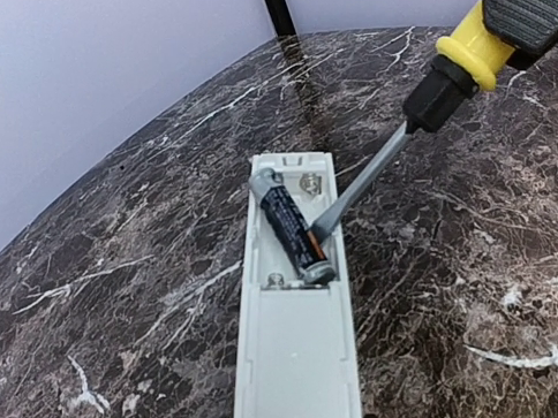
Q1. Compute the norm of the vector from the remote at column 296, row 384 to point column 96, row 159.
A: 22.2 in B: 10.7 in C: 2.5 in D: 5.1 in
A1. A

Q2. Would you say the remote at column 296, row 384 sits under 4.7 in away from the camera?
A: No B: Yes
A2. B

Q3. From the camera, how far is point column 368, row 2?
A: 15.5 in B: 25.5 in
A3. B

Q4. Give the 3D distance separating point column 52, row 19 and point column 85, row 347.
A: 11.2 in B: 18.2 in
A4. B

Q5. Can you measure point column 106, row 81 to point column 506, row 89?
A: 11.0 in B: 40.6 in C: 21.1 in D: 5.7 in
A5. C

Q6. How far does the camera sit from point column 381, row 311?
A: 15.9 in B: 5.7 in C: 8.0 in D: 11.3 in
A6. C

